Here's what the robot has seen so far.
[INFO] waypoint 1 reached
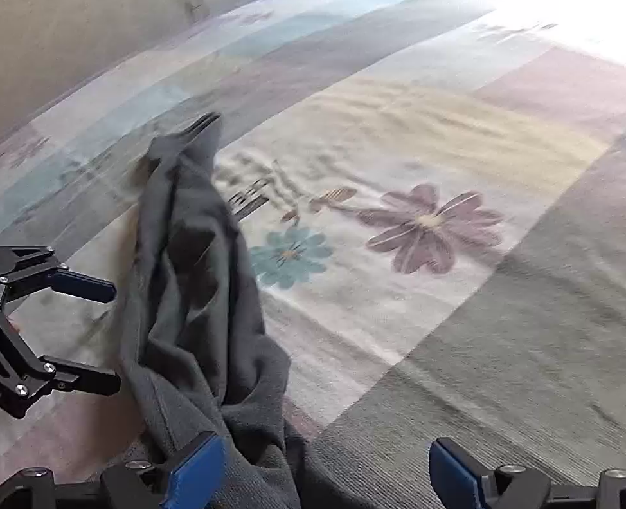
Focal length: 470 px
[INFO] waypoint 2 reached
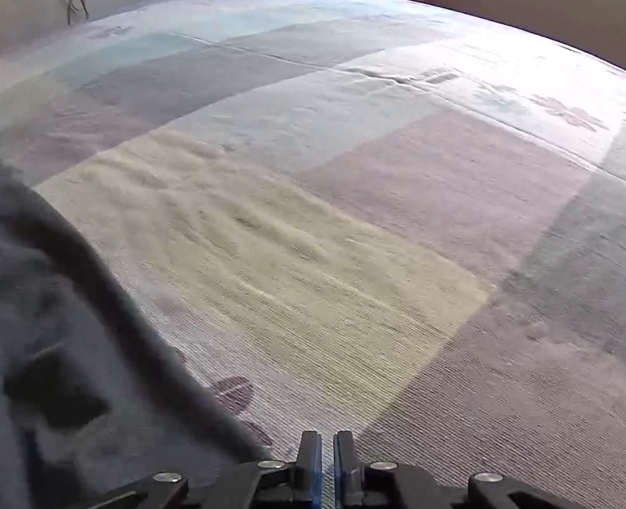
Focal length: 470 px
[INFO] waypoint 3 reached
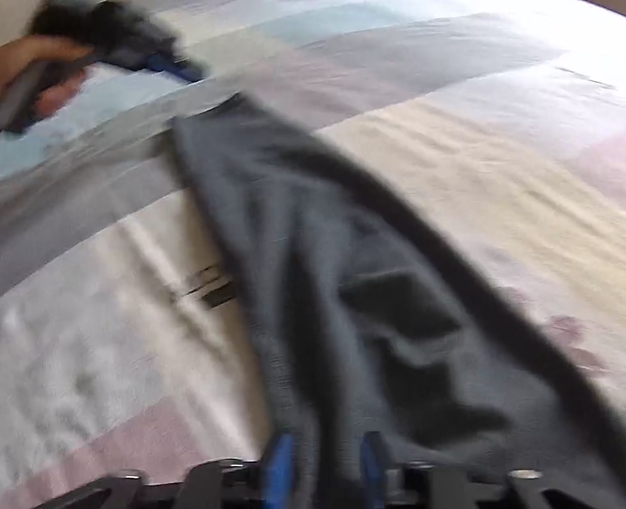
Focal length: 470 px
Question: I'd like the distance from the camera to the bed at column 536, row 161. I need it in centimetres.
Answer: around 38.9 cm

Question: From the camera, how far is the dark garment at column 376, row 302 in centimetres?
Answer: around 28.0 cm

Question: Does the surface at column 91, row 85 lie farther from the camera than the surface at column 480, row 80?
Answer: yep

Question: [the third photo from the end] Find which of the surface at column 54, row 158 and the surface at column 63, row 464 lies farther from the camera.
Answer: the surface at column 54, row 158

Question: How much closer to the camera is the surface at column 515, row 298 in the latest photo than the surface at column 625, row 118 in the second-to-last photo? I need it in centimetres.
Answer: 28.7 cm

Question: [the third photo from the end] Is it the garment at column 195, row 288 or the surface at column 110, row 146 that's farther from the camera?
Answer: the surface at column 110, row 146

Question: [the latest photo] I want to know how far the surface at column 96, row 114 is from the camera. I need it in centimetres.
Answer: around 56.5 cm

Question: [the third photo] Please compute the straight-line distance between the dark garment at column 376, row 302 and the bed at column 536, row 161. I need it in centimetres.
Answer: around 22.4 cm

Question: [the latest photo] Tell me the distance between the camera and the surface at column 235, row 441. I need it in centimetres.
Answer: around 22.8 cm

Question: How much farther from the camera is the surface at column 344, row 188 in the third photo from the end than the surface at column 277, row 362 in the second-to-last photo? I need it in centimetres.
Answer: 18.7 cm

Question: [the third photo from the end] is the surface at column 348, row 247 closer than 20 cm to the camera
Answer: nope

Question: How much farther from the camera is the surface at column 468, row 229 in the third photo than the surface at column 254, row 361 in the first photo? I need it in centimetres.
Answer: 4.7 cm

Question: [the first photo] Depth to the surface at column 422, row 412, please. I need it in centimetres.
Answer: around 24.1 cm

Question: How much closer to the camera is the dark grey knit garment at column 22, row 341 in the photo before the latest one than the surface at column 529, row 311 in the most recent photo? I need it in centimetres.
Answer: 3.5 cm

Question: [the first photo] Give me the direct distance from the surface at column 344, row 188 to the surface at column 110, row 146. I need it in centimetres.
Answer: around 42.8 cm

